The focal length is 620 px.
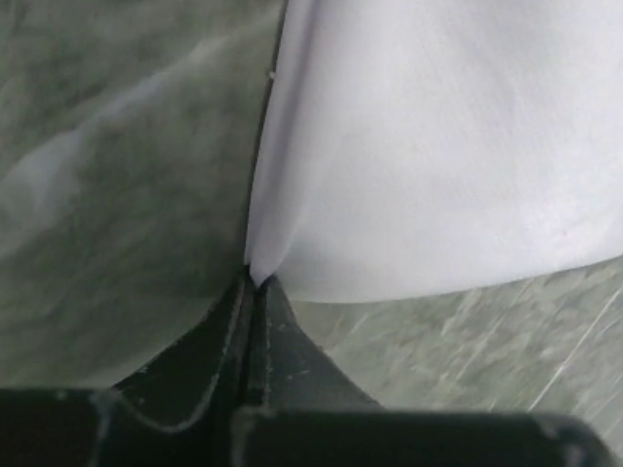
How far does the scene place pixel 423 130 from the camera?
14.7cm

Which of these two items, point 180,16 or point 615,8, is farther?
point 615,8

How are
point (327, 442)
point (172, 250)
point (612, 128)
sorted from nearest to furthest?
1. point (327, 442)
2. point (172, 250)
3. point (612, 128)

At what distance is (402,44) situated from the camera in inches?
5.25

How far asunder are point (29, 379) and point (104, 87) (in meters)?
0.067

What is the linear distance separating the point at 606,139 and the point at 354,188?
0.085 meters

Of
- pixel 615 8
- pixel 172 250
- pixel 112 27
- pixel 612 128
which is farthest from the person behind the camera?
pixel 612 128

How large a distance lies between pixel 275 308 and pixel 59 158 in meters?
0.049

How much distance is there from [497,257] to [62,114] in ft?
0.420

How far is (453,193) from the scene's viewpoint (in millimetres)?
161

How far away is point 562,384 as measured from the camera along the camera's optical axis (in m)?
0.304

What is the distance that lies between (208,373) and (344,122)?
0.229ft

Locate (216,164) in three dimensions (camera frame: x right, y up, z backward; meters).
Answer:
(-0.020, 0.015, -0.130)

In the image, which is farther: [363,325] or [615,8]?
[363,325]

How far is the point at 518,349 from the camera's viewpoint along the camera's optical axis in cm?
25.7

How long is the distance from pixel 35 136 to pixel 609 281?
9.69 inches

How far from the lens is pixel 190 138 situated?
123mm

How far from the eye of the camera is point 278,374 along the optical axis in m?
0.087

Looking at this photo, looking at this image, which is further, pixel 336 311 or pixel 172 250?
pixel 336 311

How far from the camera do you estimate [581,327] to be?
0.921 feet

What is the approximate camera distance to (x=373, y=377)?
0.208 m

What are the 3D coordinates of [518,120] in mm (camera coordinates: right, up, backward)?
(53, 29, -160)

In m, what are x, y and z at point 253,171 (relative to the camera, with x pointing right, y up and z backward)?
(-0.013, 0.014, -0.136)
